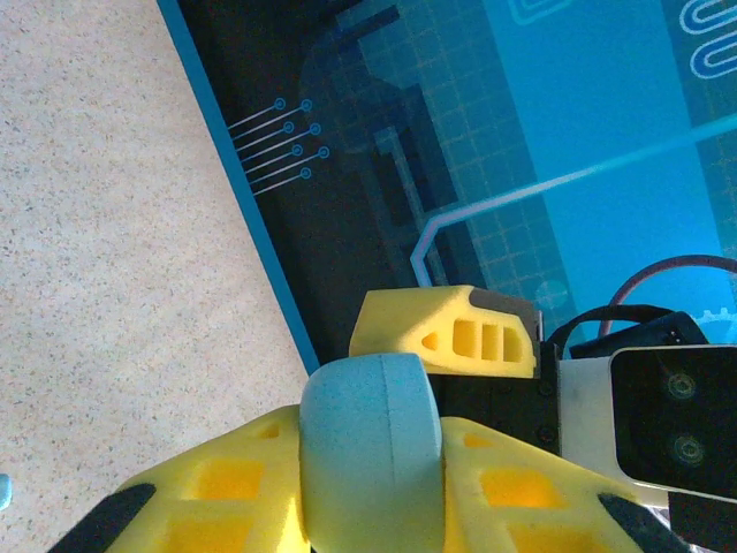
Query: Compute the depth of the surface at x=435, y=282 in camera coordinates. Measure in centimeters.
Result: About 68 centimeters.
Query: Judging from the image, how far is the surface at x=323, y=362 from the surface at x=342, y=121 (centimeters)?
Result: About 39 centimeters.
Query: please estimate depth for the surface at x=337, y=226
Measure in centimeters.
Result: About 70 centimeters.
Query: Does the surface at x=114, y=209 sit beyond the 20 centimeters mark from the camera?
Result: Yes.
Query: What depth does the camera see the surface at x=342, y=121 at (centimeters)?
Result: About 66 centimeters.
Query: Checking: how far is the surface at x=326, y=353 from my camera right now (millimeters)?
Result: About 752 millimeters.
